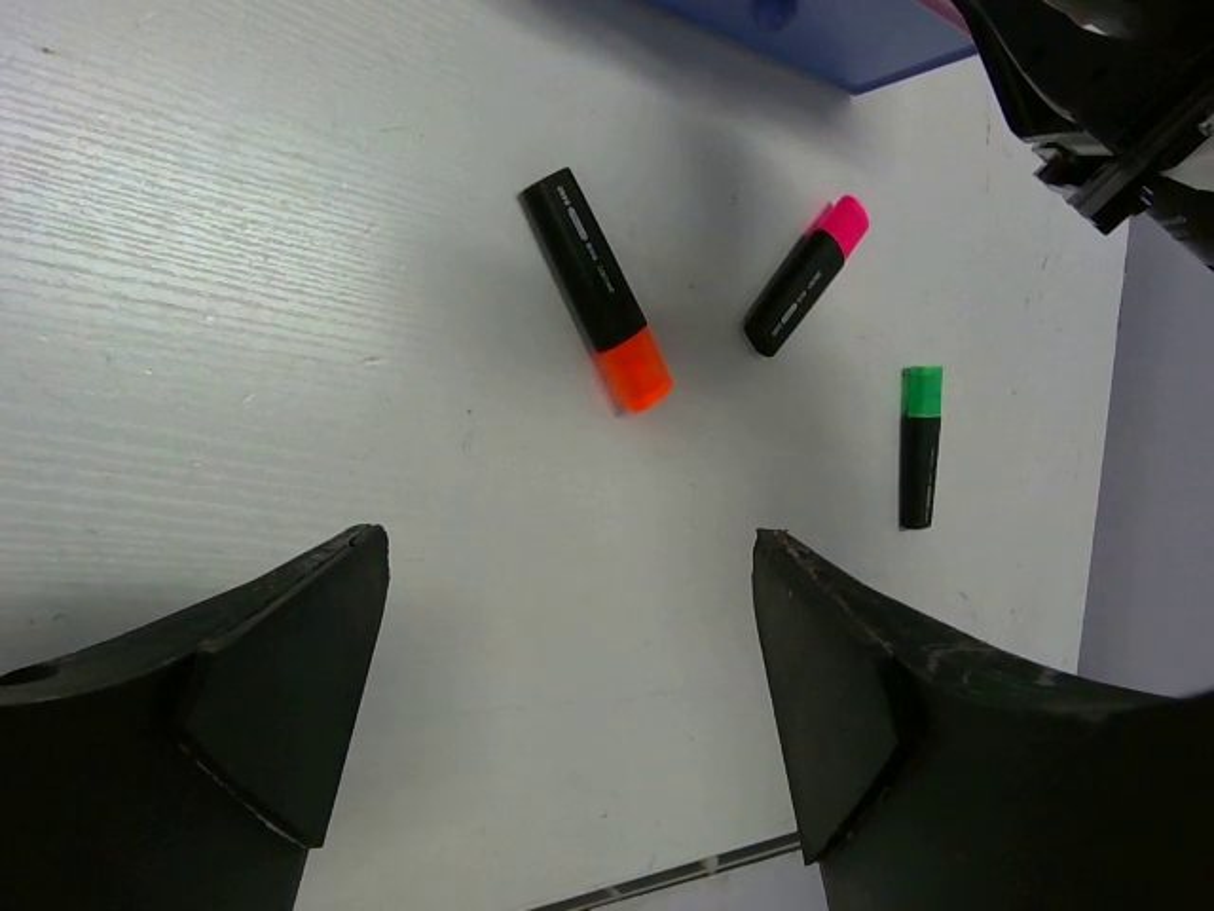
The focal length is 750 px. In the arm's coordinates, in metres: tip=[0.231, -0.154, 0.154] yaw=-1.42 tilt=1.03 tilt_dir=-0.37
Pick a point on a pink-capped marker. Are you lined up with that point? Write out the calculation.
Pink-capped marker: pixel (837, 232)
Spot straight below the gripper: (321, 495)
Error right in the picture ~ 0.267 m
Error up in the picture ~ 0.128 m
Picture right, in the arm's axes = (cos(yaw), sin(yaw)) = (cos(-1.42), sin(-1.42)) = (0.150, -0.989)
Picture up, in the arm's axes = (-sin(yaw), cos(yaw)) = (0.989, 0.150)
Move = error right * picture right + error up * picture up = 0.267 * (0.150, -0.989) + 0.128 * (0.989, 0.150) = (0.167, -0.245) m
Goal = tip + move = (0.231, -0.154) + (0.167, -0.245) = (0.398, -0.399) m
Length of the move = sqrt(0.167**2 + (-0.245)**2) = 0.297 m
Lined up (within 0.02 m)? 0.297 >= 0.02, so no
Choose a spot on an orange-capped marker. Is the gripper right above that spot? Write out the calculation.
Orange-capped marker: pixel (600, 298)
Spot straight below the gripper: (321, 495)
Error right in the picture ~ 0.110 m
Error up in the picture ~ 0.077 m
Picture right, in the arm's axes = (cos(yaw), sin(yaw)) = (cos(-1.42), sin(-1.42)) = (0.150, -0.989)
Picture up, in the arm's axes = (-sin(yaw), cos(yaw)) = (0.989, 0.150)
Move = error right * picture right + error up * picture up = 0.110 * (0.150, -0.989) + 0.077 * (0.989, 0.150) = (0.093, -0.097) m
Goal = tip + move = (0.231, -0.154) + (0.093, -0.097) = (0.324, -0.251) m
Length of the move = sqrt(0.093**2 + (-0.097)**2) = 0.134 m
Lined up (within 0.02 m)? 0.134 >= 0.02, so no
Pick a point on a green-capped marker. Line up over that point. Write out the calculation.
Green-capped marker: pixel (920, 380)
Spot straight below the gripper: (321, 495)
Error right in the picture ~ 0.365 m
Error up in the picture ~ 0.054 m
Picture right, in the arm's axes = (cos(yaw), sin(yaw)) = (cos(-1.42), sin(-1.42)) = (0.150, -0.989)
Picture up, in the arm's axes = (-sin(yaw), cos(yaw)) = (0.989, 0.150)
Move = error right * picture right + error up * picture up = 0.365 * (0.150, -0.989) + 0.054 * (0.989, 0.150) = (0.108, -0.353) m
Goal = tip + move = (0.231, -0.154) + (0.108, -0.353) = (0.339, -0.507) m
Length of the move = sqrt(0.108**2 + (-0.353)**2) = 0.369 m
Lined up to begin with (within 0.02 m)? 0.369 >= 0.02, so no
